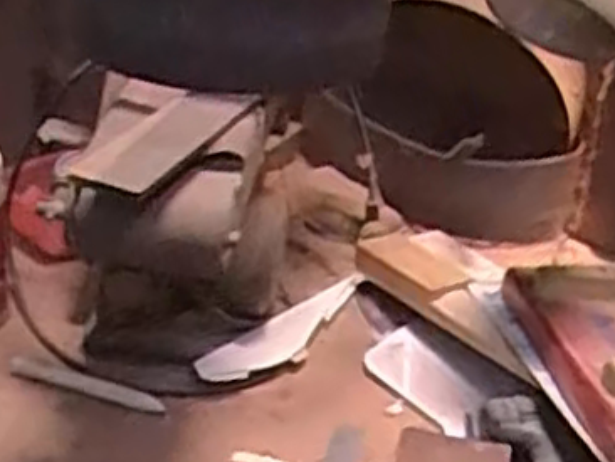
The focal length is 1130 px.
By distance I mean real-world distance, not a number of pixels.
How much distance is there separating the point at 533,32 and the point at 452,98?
1.049 feet

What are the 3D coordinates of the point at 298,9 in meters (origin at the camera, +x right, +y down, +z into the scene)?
(-0.008, -0.188, 0.966)

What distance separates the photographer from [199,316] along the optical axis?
1.09 m

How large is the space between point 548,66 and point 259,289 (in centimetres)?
40.6

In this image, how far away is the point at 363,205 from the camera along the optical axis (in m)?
1.26

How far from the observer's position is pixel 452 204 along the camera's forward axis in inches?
50.76

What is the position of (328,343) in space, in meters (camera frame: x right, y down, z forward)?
(0.021, 0.110, 1.106)

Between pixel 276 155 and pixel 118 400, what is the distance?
455 mm

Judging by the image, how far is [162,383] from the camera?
3.427 ft

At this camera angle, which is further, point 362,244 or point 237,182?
point 362,244

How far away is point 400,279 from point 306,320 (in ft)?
0.40

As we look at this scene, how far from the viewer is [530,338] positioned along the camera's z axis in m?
1.03

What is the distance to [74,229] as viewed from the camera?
0.86m

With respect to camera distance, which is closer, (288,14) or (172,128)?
(172,128)

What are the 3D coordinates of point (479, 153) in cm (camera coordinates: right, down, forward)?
(19.2, -8.6, 126.7)

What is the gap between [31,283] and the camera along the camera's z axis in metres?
1.15

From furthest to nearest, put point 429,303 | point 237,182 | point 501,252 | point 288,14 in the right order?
point 501,252
point 429,303
point 288,14
point 237,182

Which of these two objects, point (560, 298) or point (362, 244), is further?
point (362, 244)

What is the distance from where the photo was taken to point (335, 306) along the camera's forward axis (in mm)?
1159

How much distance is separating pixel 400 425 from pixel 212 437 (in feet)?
0.55

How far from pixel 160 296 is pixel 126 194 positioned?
0.947ft

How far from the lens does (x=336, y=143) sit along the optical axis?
142.1cm

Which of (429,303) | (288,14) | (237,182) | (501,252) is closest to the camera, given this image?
(237,182)
